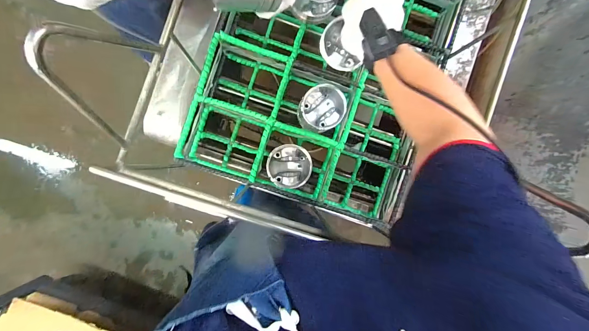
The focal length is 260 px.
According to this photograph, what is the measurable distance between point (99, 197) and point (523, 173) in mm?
1786

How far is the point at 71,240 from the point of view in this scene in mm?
1221

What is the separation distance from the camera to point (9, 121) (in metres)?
1.23

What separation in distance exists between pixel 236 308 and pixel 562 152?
1114 millimetres

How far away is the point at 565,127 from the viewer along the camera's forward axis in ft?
2.83

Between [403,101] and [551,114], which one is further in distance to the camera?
[551,114]

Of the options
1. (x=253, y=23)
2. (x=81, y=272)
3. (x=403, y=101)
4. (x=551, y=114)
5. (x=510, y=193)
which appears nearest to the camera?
(x=510, y=193)

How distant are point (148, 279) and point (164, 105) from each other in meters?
1.06

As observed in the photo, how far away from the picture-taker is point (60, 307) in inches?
40.73

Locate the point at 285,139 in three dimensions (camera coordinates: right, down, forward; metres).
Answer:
(-0.030, -0.083, 0.841)

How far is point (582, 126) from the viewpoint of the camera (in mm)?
815

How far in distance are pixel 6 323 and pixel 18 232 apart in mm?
524

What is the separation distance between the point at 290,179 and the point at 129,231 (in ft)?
3.65

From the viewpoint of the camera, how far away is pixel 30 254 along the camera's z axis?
1.22m

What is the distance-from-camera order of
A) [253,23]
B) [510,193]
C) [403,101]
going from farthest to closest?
[253,23] > [403,101] > [510,193]

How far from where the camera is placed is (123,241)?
1260mm

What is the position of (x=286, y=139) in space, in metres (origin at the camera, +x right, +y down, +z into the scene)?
(-0.027, -0.083, 0.839)

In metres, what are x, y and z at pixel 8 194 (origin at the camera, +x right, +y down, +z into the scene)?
(-1.356, 0.138, 1.211)

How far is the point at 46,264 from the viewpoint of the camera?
1187 millimetres

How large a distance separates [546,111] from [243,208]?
3.748ft

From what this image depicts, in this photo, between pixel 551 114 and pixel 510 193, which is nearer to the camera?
pixel 510 193

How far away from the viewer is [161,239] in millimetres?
1290
